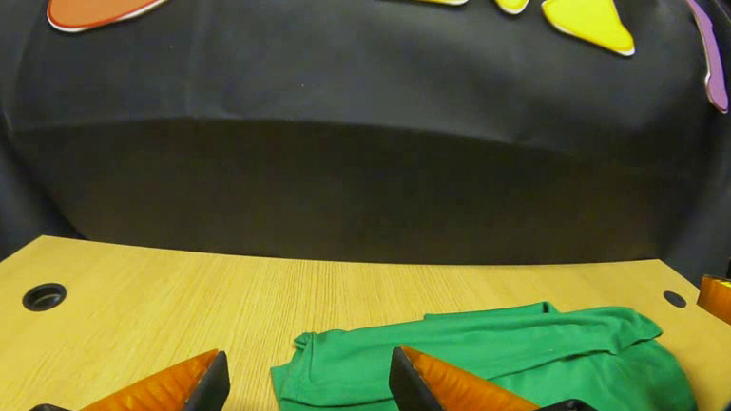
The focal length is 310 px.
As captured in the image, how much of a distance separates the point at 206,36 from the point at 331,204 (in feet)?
0.74

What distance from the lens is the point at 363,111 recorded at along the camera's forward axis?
0.826ft

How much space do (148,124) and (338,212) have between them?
0.731 feet

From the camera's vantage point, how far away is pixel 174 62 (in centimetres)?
21.1

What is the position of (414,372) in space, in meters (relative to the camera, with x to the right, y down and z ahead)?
(0.024, 0.078, 0.109)

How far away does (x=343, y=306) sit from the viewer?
29.2 cm

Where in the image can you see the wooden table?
(131,311)

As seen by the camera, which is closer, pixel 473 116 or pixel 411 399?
pixel 411 399

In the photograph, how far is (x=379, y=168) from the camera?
11.40 inches

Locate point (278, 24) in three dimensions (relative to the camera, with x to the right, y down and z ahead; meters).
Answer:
(-0.064, -0.179, 0.210)

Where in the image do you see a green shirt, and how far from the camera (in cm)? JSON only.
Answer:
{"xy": [510, 368], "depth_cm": 21.4}

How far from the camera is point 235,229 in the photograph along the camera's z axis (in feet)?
1.04

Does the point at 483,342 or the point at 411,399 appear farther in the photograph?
the point at 483,342

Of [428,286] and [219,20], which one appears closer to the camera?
[219,20]

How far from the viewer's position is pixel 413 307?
30.4 centimetres

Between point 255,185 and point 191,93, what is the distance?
0.12m

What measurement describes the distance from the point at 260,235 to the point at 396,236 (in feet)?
0.51

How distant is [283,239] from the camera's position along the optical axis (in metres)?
0.33

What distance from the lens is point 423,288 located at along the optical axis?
13.19 inches
